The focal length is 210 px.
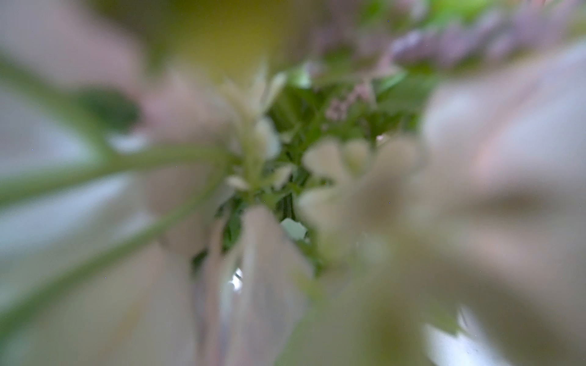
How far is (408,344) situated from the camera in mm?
59

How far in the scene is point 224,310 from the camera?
6.7 centimetres

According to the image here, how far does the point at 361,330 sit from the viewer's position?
0.064 meters

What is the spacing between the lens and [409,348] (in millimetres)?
59

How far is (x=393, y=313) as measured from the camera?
2.21 inches

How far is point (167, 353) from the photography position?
5.9cm
